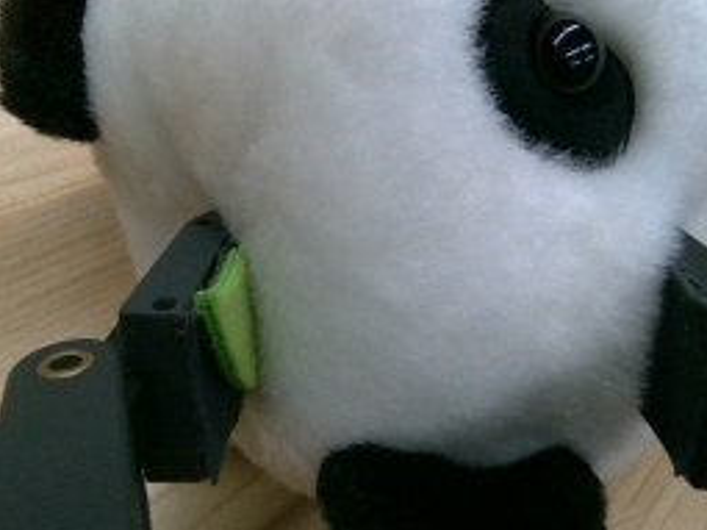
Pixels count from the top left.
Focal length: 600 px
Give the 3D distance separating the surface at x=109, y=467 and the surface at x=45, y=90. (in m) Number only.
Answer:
0.082
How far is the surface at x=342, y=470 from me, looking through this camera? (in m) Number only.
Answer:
0.077
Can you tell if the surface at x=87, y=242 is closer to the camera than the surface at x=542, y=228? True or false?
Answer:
false
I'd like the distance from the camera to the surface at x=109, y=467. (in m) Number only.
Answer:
0.054
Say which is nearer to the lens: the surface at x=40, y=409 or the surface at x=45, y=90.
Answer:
surface at x=40, y=409
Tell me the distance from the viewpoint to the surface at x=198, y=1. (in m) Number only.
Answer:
0.087
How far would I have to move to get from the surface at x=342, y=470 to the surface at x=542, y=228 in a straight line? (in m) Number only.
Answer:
0.041
